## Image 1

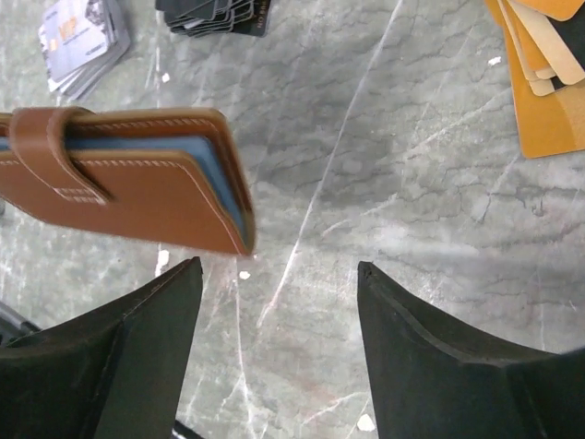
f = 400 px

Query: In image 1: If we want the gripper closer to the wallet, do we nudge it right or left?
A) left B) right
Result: A
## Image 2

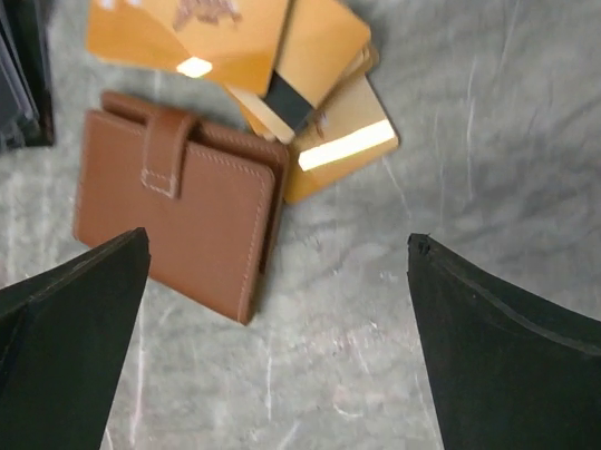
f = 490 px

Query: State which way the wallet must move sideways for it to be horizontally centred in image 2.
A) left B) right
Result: B
